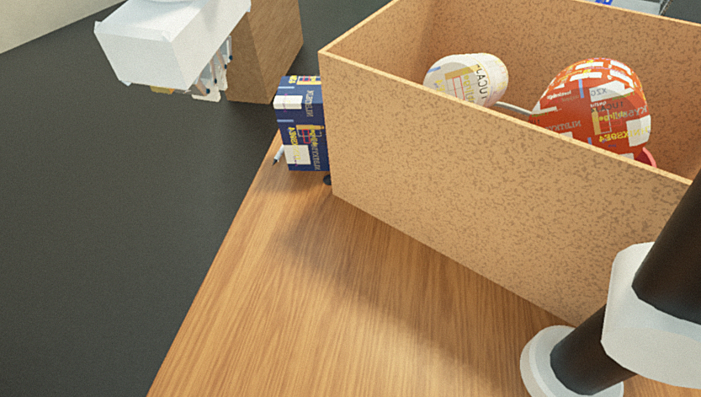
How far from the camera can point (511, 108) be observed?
0.477 m

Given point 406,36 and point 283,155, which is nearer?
point 406,36

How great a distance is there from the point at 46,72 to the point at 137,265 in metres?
1.606

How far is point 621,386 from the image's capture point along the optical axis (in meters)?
0.330

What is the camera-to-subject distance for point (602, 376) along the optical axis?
287mm

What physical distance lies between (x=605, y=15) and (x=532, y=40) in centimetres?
8.2

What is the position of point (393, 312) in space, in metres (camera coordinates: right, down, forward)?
(0.049, 0.130, 0.416)

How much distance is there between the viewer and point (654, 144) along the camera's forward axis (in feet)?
1.540

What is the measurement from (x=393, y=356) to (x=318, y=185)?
26.2cm

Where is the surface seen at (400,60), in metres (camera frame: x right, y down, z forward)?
(0.071, -0.195, 0.512)

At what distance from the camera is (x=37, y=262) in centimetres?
124.9

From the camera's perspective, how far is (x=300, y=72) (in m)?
1.966

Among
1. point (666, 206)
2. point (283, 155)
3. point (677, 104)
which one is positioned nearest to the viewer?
point (666, 206)

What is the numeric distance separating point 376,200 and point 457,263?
0.129 meters

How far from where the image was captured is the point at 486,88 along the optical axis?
34.6 centimetres

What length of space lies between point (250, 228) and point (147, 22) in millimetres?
307

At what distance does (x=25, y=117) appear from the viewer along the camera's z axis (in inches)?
70.26

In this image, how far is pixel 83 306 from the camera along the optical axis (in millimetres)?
1141

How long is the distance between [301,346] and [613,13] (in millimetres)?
509

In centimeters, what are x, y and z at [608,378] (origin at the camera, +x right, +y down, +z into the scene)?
(20.2, 14.1, 28.4)

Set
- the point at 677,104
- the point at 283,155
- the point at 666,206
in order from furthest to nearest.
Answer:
the point at 283,155, the point at 677,104, the point at 666,206
